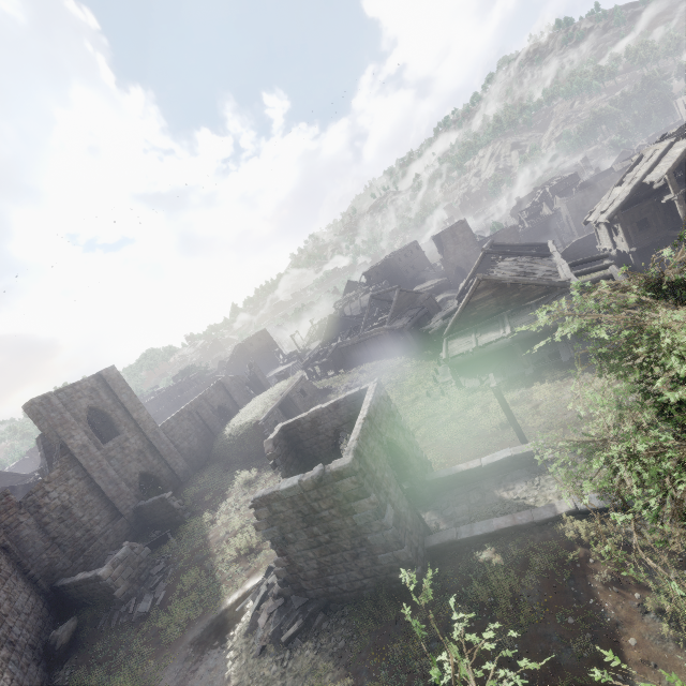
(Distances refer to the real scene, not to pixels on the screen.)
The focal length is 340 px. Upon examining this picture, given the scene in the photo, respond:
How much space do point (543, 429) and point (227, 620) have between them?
52.1ft

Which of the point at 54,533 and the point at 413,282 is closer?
the point at 54,533

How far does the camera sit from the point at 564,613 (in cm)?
795

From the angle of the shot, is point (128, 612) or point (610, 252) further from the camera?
point (610, 252)

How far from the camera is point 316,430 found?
1680 centimetres

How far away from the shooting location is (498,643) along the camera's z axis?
313 inches

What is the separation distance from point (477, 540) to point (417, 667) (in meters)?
4.12

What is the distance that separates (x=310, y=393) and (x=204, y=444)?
10.5 meters

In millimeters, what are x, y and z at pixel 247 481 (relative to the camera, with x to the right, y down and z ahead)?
(-6774, 9801, 24219)

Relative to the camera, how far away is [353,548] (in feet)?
36.5

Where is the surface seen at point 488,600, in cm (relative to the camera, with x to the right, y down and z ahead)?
(386, 685, 911)

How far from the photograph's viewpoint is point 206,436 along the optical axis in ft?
104

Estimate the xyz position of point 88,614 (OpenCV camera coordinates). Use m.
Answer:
(-12.35, 13.18, 16.64)

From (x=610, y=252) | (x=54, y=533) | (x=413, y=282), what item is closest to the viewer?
(x=54, y=533)

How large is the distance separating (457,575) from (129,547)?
54.4 ft

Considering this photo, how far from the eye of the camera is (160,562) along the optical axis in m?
18.8

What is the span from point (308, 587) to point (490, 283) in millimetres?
20316

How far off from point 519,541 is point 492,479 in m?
3.70

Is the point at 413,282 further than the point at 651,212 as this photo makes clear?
Yes

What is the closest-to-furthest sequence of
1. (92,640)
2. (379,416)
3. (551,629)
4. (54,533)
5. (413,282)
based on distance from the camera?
(551,629) < (379,416) < (92,640) < (54,533) < (413,282)

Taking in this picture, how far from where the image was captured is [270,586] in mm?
13625

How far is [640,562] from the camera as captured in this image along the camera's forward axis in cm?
834

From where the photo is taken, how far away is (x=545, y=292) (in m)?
22.3
